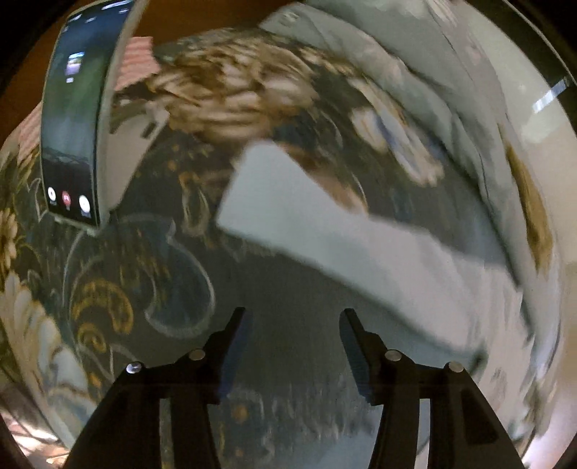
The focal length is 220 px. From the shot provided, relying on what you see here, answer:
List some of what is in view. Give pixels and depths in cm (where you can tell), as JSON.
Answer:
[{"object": "bedspread", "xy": [137, 289], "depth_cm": 12.3}, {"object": "white stand", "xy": [127, 149], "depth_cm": 13.9}, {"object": "pale wall", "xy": [534, 72]}]

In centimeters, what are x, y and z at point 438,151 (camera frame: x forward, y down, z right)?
(27.0, -16.1, 23.5)

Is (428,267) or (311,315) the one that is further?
(428,267)

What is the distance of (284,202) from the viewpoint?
173mm

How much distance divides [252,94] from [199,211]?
149 mm

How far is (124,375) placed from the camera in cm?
5.5

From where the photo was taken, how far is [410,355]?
0.555 feet

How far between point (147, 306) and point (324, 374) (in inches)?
5.37

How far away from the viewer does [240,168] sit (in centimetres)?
16.9

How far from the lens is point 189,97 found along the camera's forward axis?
0.556 ft

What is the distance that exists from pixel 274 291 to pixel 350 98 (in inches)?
10.47

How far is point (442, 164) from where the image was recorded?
0.861ft

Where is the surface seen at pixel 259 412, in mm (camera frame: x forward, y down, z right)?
(125, 115, -23)

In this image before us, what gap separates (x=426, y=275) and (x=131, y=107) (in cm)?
35.6

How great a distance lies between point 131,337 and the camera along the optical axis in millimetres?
113

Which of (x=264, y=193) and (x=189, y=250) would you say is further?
(x=264, y=193)

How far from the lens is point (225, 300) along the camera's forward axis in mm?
142
